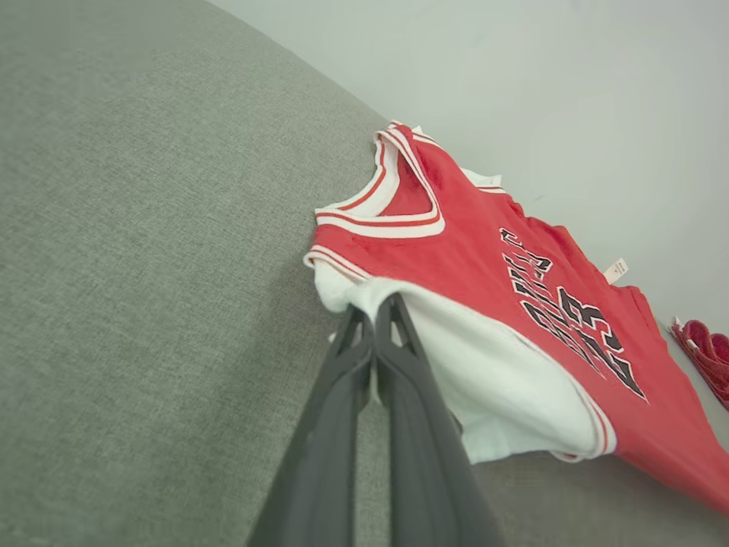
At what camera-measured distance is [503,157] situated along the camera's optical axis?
58.9cm

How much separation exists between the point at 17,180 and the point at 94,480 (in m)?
0.119

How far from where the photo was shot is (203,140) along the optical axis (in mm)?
205

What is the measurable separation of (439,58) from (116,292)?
0.530m

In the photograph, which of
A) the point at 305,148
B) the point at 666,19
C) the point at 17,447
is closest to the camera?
the point at 17,447

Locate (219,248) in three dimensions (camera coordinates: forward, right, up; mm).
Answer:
(170, -67, 12)

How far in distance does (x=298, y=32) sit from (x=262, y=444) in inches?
22.09

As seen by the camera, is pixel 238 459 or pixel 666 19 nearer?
pixel 238 459

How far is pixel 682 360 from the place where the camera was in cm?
45.7

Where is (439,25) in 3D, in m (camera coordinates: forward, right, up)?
(0.491, 0.102, 0.341)

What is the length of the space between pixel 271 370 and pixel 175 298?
0.048 m

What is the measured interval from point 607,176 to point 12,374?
71.9 centimetres

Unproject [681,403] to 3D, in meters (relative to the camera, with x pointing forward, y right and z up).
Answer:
(0.328, 0.290, -0.119)

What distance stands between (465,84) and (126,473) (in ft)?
1.913

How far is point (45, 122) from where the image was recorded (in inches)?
6.36

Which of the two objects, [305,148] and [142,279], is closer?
[142,279]

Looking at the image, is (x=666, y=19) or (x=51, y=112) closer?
(x=51, y=112)

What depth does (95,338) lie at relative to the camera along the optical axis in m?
0.129

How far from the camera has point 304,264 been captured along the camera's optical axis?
19.0 cm

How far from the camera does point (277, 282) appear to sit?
0.176 meters

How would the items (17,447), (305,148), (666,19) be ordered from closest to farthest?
(17,447) < (305,148) < (666,19)

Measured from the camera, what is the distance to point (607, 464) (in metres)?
0.227

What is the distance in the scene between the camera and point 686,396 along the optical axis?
34.1cm
